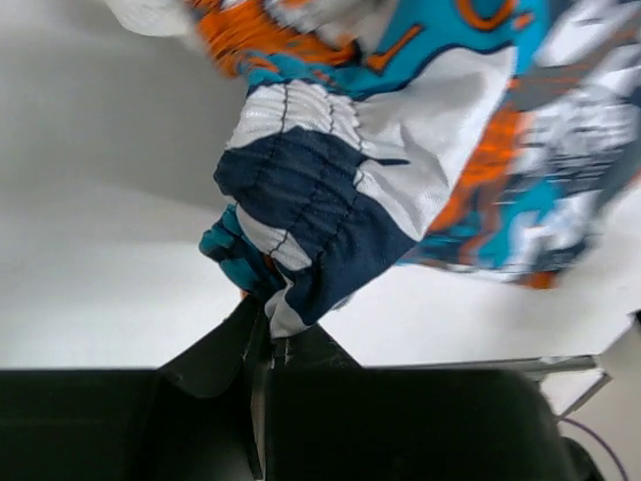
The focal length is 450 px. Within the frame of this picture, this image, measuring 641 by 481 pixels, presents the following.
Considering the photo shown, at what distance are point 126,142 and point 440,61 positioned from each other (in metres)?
0.142

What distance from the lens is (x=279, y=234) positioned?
0.113m

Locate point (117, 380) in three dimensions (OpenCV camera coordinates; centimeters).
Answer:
(-1.5, 1.1, 3.3)

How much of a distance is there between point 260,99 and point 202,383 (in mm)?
74

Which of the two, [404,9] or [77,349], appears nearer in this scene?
[404,9]

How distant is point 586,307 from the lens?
1.907ft

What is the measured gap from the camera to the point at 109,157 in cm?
20.6

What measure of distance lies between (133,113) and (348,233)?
0.447 feet

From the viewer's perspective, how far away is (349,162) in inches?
4.64

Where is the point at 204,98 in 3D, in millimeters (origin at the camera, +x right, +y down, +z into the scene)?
(-55, -67, 210)

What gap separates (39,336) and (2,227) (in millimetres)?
77

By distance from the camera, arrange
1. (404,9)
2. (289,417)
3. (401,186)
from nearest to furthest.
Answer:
(289,417)
(401,186)
(404,9)

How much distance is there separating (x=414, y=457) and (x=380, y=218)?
3.55 inches

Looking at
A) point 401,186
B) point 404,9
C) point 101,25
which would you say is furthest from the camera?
point 101,25

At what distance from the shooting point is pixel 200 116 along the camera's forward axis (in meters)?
0.214

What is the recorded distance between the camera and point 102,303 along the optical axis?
253 millimetres

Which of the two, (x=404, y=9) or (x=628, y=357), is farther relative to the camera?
(x=628, y=357)

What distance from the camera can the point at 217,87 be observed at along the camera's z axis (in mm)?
209

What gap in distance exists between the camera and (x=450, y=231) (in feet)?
1.041

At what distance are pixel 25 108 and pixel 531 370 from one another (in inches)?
25.96

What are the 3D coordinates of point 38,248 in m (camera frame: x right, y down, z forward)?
(-0.141, 0.004, 0.217)

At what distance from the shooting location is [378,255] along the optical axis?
0.117 metres
